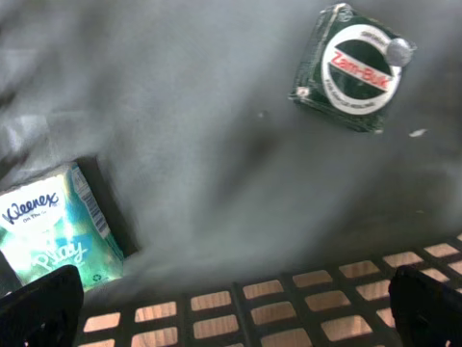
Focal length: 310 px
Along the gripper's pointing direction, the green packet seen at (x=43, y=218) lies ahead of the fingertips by 0.07 metres.
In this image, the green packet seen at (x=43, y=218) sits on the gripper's left.
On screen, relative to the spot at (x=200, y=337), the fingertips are higher.
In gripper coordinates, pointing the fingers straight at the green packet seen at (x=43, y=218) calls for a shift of 0.11 metres left and 0.03 metres down.
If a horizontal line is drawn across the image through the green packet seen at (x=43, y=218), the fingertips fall below it.
